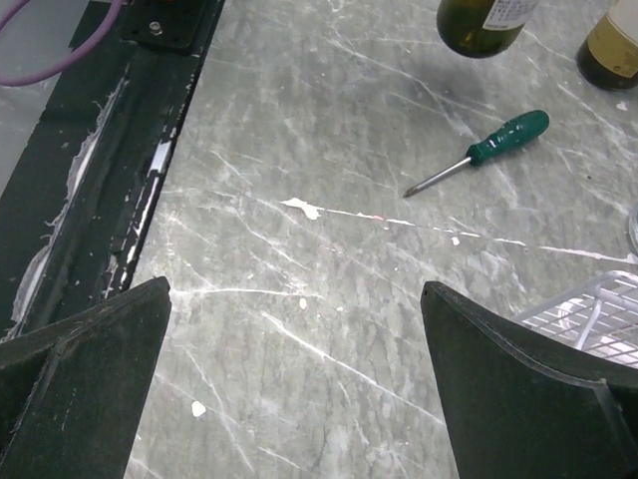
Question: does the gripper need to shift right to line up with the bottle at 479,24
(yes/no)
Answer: yes

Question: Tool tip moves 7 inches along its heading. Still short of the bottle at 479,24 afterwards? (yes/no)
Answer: yes

